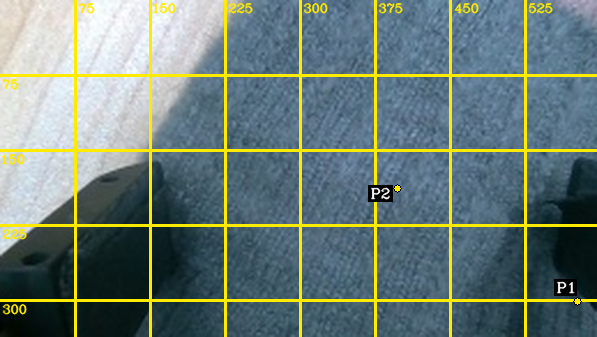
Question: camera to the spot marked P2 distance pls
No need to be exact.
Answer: about 10cm

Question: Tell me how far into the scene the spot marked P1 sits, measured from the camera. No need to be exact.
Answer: about 10cm

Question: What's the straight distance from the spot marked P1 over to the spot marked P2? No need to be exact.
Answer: about 4cm

